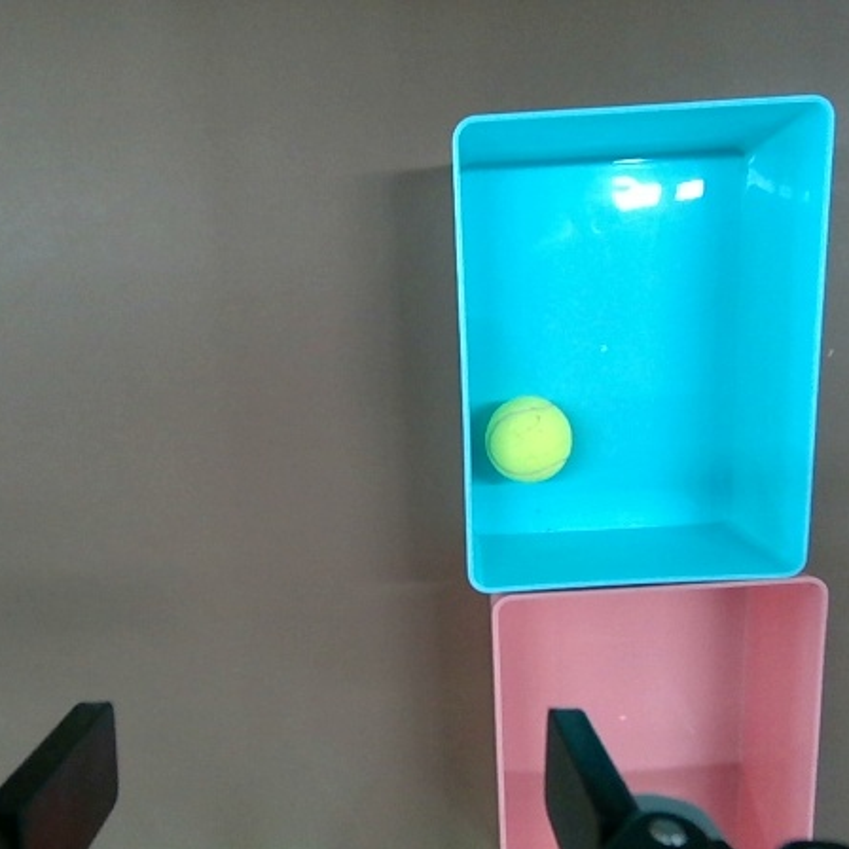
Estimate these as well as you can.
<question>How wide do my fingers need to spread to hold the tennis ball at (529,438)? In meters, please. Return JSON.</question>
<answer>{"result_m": 0.064}</answer>
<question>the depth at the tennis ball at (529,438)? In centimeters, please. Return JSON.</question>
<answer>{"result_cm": 54.4}</answer>
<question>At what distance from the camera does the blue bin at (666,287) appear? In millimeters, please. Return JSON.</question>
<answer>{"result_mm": 579}</answer>
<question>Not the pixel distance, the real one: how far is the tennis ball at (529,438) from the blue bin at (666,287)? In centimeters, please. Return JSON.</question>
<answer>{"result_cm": 17.1}</answer>
